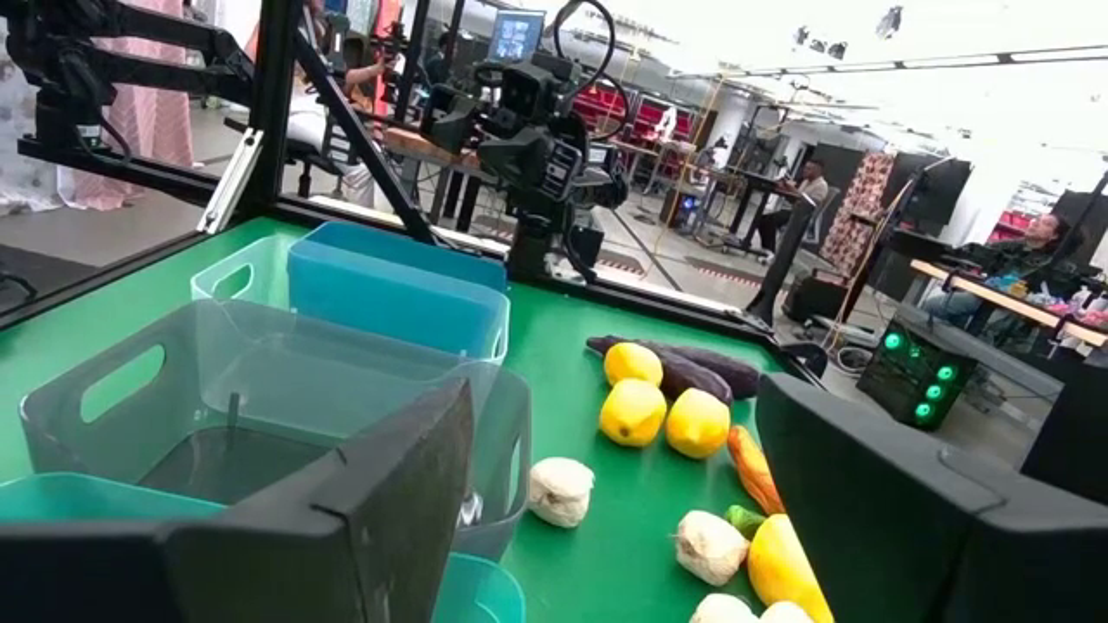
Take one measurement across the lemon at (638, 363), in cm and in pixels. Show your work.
Physical span: about 5.4 cm
Endpoints: (604, 365), (660, 363)
Span in the image = sqrt((660 - 604)^2 + (365 - 363)^2) = 56 px
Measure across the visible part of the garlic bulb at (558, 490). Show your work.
Physical span: about 4.1 cm
Endpoints: (552, 523), (565, 458)
Span in the image = sqrt((565 - 552)^2 + (523 - 458)^2) = 66 px
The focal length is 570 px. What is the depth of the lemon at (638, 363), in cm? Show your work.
Distance = focal length * physical span / span in the image = 570 * 5.4 / 56 = 55.0 cm
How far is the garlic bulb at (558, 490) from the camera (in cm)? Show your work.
Distance = focal length * physical span / span in the image = 570 * 4.1 / 66 = 35.4 cm
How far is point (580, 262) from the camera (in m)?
0.807
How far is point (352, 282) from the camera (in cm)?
47.5
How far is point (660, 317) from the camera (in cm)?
84.5
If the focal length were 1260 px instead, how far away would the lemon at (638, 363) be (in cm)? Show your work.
Distance = focal length * physical span / span in the image = 1260 * 5.4 / 56 = 121.5 cm
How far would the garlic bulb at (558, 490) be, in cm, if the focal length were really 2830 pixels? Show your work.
Distance = focal length * physical span / span in the image = 2830 * 4.1 / 66 = 175.8 cm
